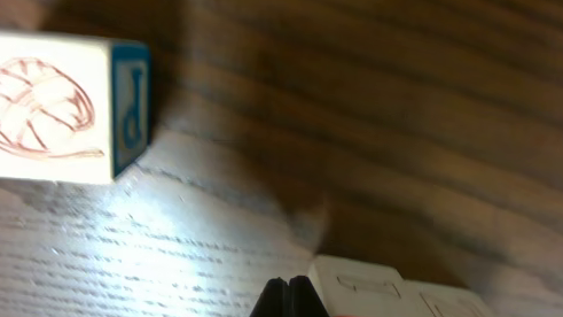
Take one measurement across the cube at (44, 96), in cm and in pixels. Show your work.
Real span ≈ 2.9 cm
Edge pixels: (39, 178), (49, 34)
Apparent span = sqrt((49 - 39)^2 + (178 - 34)^2) = 144 px
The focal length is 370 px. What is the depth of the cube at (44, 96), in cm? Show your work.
Distance from the camera = focal length * real span / apparent span = 370 * 2.9 / 144 = 7.5 cm
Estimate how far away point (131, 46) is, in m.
0.085
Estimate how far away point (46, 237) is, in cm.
11.2
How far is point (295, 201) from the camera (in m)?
0.115
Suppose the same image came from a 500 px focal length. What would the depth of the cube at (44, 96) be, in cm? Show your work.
Distance from the camera = focal length * real span / apparent span = 500 * 2.9 / 144 = 10.1 cm
